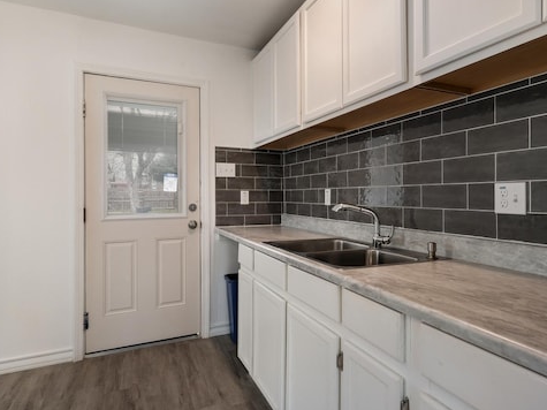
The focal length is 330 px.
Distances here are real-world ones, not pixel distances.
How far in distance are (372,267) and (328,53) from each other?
111 centimetres

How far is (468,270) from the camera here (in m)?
1.11

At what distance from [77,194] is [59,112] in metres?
0.58

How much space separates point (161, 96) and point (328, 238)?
1.73m

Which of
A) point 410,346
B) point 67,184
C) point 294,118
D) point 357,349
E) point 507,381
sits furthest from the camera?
point 67,184

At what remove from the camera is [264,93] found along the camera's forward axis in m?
2.53

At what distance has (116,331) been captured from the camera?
8.49 feet

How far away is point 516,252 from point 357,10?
1.17 m

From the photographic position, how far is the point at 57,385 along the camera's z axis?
2180 millimetres

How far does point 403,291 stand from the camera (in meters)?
0.87

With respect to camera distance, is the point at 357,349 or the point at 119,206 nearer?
the point at 357,349

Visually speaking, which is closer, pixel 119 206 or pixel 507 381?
pixel 507 381

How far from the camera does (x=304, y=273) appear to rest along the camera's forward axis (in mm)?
1363

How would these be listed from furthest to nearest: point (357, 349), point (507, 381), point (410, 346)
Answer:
1. point (357, 349)
2. point (410, 346)
3. point (507, 381)

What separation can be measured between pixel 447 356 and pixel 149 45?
2.80 meters

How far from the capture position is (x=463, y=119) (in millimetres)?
1288

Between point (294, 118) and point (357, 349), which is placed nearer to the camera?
point (357, 349)

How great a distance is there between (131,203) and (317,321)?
1.89 metres

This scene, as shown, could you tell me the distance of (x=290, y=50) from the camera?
2057 mm

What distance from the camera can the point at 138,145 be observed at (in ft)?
8.61

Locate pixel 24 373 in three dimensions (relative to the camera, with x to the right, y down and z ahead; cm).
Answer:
(-162, 110, 234)

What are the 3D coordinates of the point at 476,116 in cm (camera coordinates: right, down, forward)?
(79, -35, 124)

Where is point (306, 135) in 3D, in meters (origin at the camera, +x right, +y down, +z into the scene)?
(0.23, -0.48, 2.24)
